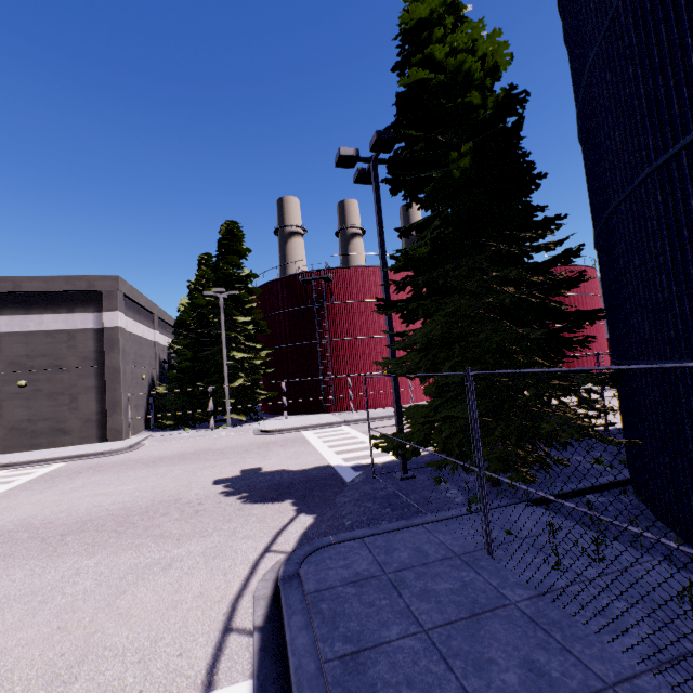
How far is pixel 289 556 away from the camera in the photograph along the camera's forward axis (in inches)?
238

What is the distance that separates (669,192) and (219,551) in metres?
10.0

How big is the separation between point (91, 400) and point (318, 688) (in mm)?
24965

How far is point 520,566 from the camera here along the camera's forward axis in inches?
204

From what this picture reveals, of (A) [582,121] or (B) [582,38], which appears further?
(A) [582,121]

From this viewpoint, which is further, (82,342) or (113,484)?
(82,342)

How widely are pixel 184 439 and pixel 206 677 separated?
67.0 ft

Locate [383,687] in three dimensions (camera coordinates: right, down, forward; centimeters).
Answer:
(37, 337, 343)

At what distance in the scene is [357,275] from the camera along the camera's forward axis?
29719mm

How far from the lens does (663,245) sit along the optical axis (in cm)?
544

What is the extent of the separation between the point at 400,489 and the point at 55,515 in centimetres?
992

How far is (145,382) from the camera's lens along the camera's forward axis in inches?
1117

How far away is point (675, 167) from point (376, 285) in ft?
82.9

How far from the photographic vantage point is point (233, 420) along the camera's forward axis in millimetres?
29641

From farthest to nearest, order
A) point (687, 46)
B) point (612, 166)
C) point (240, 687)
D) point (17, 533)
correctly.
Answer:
1. point (17, 533)
2. point (612, 166)
3. point (687, 46)
4. point (240, 687)

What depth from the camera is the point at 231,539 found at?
7.52m

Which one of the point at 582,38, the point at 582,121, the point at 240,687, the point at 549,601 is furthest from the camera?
the point at 582,121

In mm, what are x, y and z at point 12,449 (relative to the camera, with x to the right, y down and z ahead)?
(-20366, 6304, 21125)

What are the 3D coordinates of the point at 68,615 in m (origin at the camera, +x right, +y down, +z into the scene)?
(-4.33, 4.20, 5.41)

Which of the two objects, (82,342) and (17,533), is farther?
(82,342)

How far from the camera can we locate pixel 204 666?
165 inches

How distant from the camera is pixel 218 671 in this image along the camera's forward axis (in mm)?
4102

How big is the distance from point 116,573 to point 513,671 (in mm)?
6837
